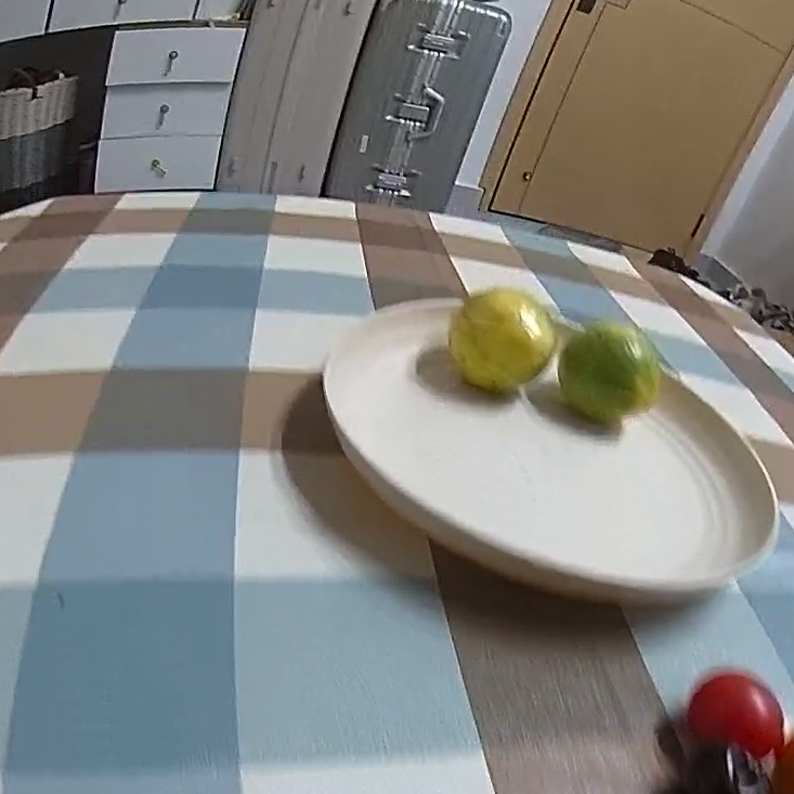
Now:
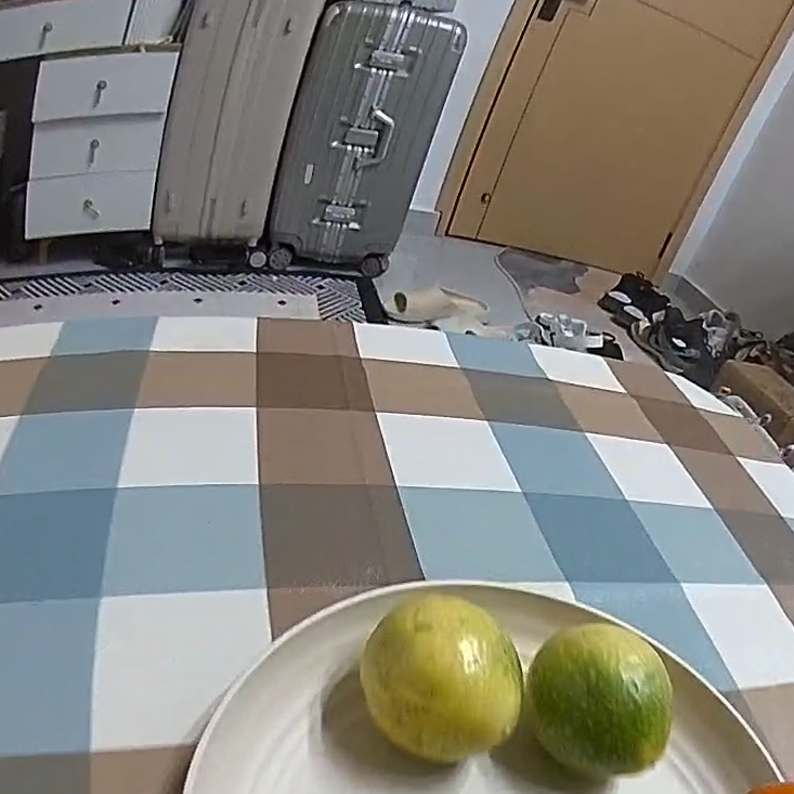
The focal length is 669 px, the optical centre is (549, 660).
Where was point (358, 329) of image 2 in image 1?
[432, 217]
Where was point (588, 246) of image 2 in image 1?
[624, 224]
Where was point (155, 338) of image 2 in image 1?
[275, 203]
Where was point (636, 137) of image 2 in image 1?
[669, 123]
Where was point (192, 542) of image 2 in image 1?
[321, 294]
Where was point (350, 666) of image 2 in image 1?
[437, 344]
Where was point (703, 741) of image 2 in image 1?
[688, 425]
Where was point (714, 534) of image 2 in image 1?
[708, 358]
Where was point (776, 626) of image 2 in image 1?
[755, 412]
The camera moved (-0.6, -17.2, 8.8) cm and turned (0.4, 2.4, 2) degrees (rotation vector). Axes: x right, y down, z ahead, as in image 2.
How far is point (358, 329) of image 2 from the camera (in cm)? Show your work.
Same point in image 1: (432, 217)
Lens distortion: too large to triangulate
Estimated depth ≈ 44.4 cm
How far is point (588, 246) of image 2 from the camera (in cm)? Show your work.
Same point in image 1: (624, 224)
Lens distortion: too large to triangulate
Estimated depth ≈ 243.3 cm
